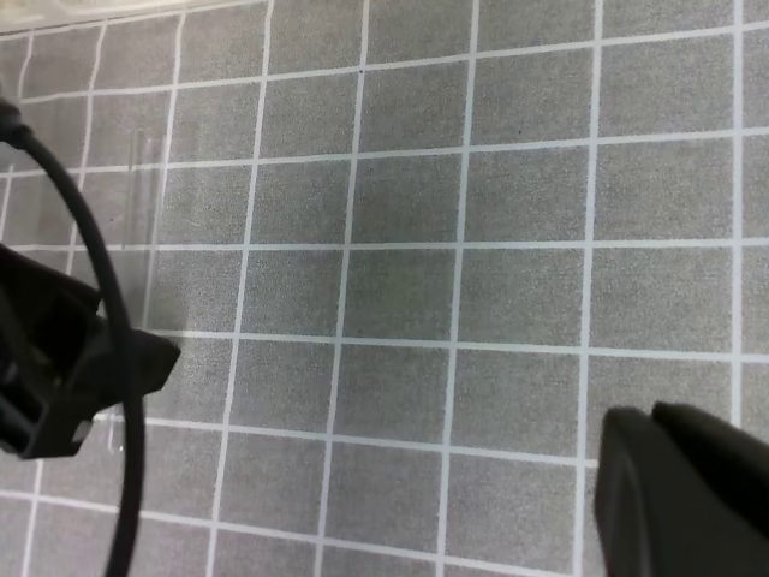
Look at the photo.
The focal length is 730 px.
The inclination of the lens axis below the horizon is 67°.
